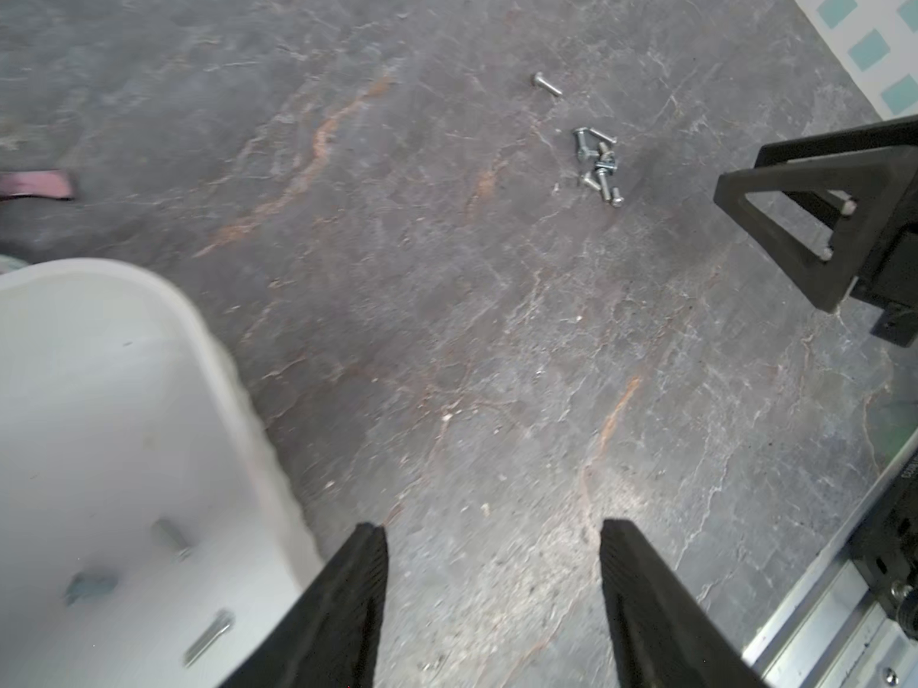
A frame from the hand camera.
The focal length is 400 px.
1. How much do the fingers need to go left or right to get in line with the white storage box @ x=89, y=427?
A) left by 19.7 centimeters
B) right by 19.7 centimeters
A
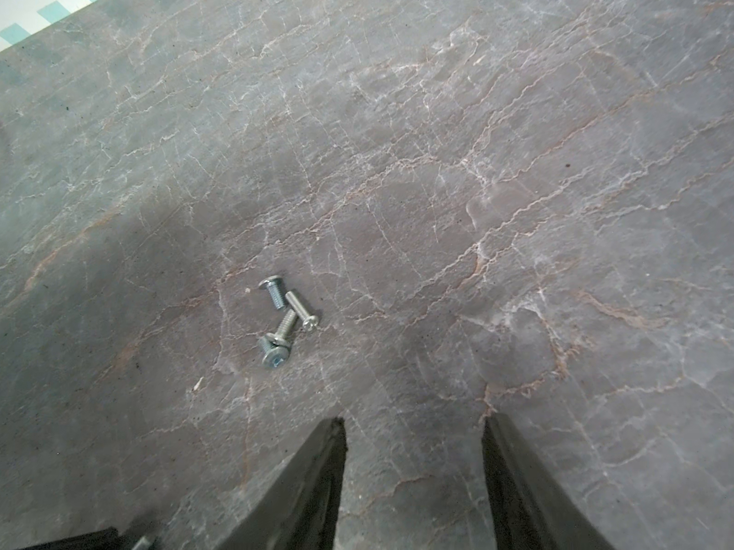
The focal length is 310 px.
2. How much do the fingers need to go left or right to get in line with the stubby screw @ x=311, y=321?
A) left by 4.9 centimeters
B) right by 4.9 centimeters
A
